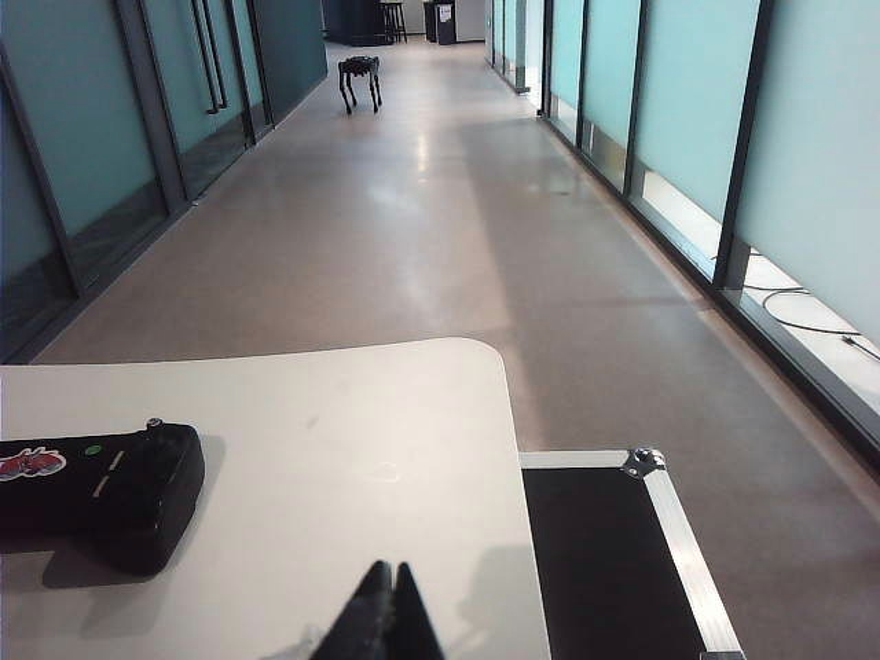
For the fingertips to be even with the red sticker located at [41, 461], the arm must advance 0.242 metres.
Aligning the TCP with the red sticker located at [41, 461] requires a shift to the left.
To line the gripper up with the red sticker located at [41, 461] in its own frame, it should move 0.267 metres to the left and 0.213 metres down.
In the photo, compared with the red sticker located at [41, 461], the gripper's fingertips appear lower.
